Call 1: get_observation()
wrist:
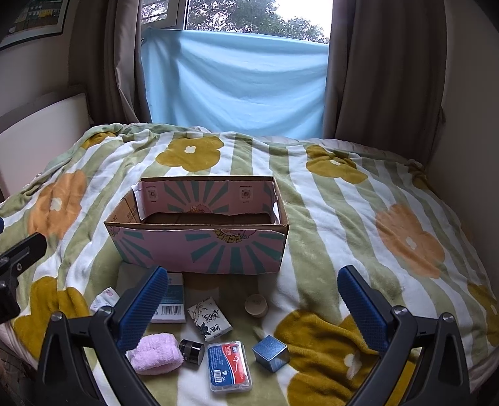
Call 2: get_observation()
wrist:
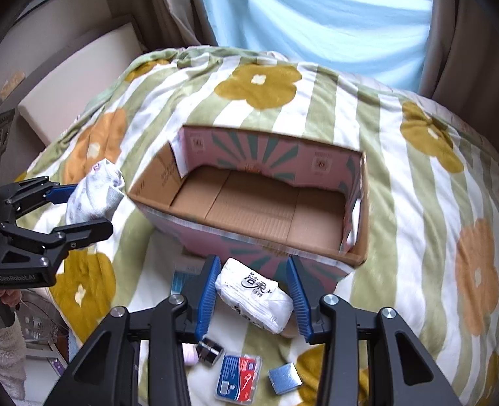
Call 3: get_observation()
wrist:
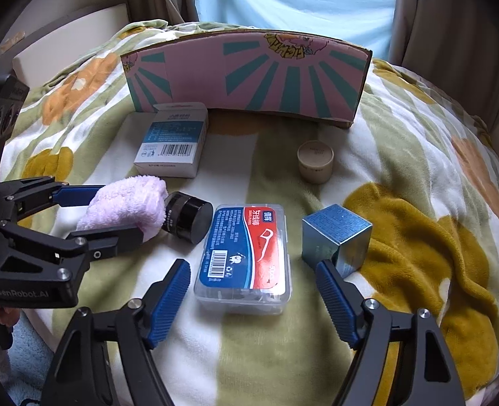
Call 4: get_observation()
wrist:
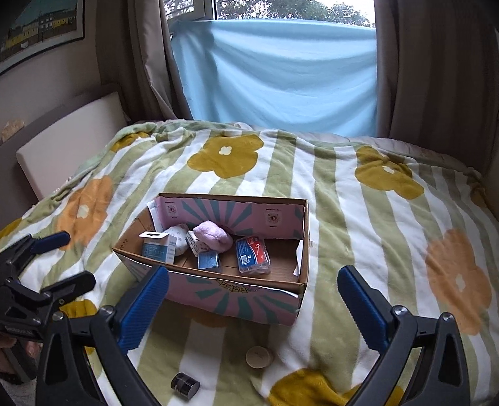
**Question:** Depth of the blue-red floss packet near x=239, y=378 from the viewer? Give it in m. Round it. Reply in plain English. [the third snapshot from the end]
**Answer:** Relative to the camera, the blue-red floss packet near x=239, y=378 sits at a depth of 0.18 m.

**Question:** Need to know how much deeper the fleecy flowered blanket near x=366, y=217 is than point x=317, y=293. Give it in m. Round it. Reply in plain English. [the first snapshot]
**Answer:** From the viewpoint, the fleecy flowered blanket near x=366, y=217 is farther than point x=317, y=293 by approximately 0.17 m.

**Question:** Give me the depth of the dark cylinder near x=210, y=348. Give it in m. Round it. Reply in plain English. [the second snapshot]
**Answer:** The dark cylinder near x=210, y=348 sits 0.21 m from the camera.

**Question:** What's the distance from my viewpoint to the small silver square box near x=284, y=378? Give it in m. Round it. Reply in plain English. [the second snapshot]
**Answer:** The small silver square box near x=284, y=378 is at a depth of 0.17 m.

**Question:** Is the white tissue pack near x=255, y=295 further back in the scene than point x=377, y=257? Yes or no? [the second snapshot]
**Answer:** no

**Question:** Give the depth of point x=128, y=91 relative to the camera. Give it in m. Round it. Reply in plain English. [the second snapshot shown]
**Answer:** Along the camera's viewing axis, point x=128, y=91 is 0.46 m out.

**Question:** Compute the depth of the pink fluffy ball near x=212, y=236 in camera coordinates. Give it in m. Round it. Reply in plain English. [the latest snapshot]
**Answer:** Looking through the camera, the pink fluffy ball near x=212, y=236 is about 0.33 m away.

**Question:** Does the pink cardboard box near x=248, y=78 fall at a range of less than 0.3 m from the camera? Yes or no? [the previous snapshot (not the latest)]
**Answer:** yes

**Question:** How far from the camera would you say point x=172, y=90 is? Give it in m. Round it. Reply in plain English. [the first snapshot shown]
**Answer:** From the lens, point x=172, y=90 is about 0.97 m away.

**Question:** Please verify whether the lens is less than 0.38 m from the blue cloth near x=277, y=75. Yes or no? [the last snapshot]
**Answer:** no

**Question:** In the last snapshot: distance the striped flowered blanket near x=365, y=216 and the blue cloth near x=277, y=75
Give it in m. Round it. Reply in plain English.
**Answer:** The distance from the striped flowered blanket near x=365, y=216 to the blue cloth near x=277, y=75 is 0.80 m.

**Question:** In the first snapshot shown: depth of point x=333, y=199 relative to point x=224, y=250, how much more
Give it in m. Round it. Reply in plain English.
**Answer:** Measured from the camera, point x=333, y=199 sits behind point x=224, y=250 by 0.22 m.

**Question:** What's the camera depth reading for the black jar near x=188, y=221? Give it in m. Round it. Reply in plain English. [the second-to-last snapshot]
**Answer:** The estimated depth of the black jar near x=188, y=221 from the camera is 0.13 m.

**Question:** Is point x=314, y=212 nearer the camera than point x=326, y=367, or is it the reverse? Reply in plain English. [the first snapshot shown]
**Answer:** Out of point x=314, y=212 and point x=326, y=367, closest to the camera is point x=326, y=367.

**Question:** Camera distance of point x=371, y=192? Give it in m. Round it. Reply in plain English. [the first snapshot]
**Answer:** The distance between the lens and point x=371, y=192 is 0.55 m.

